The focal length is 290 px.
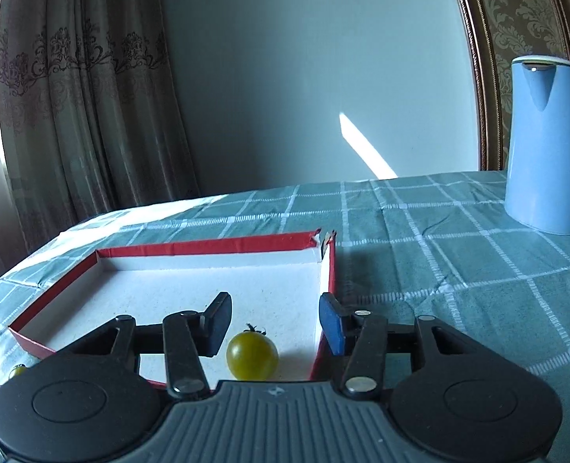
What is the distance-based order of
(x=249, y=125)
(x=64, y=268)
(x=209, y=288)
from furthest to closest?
(x=249, y=125)
(x=64, y=268)
(x=209, y=288)

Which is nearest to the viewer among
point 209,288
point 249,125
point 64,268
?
point 209,288

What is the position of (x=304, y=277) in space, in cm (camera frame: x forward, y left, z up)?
(28.7, -1.9, -4.5)

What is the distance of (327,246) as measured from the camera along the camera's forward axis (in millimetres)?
297

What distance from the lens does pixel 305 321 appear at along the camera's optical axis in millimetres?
232

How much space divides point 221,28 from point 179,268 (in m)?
1.120

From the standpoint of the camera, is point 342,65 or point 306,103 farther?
point 306,103

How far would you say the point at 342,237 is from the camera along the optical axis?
358 millimetres

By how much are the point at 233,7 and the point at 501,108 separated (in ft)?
3.470

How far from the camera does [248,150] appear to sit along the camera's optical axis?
3.907ft

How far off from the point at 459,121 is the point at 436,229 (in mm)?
698

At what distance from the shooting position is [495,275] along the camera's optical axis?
0.228 m

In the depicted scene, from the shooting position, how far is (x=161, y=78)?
114.1 centimetres

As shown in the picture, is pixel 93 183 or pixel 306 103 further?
pixel 306 103

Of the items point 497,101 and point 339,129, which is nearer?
point 497,101

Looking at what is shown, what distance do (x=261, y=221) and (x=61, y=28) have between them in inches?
39.49

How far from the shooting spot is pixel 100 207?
0.887 metres

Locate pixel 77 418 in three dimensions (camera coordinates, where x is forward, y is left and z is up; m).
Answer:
(0.038, 0.040, -0.037)

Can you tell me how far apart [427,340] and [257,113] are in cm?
115.4

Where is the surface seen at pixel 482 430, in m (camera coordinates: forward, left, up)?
(0.036, -0.038, -0.038)

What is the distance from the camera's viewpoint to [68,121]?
728mm

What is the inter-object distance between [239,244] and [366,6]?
95.7 centimetres

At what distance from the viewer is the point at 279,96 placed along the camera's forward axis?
104.0 cm
